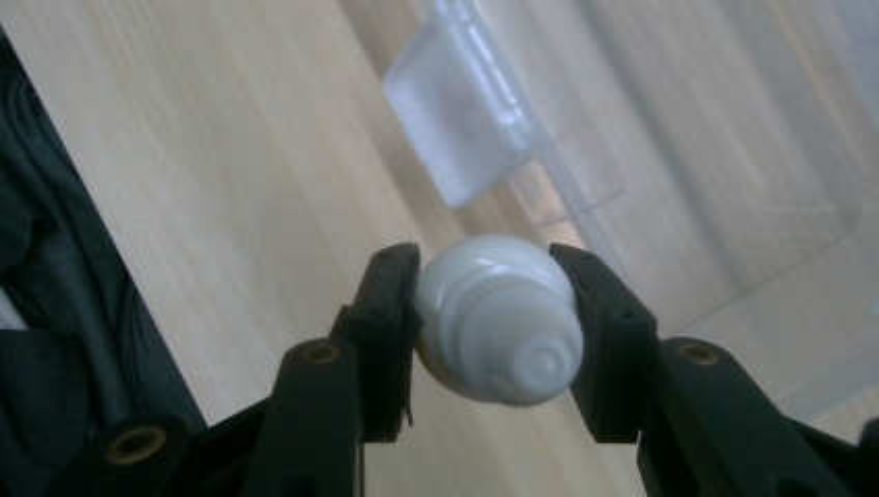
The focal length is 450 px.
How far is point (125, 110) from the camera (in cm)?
25.5
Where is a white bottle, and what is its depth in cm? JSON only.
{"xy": [502, 336], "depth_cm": 7.0}
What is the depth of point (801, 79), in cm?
25.9
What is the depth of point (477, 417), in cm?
25.0
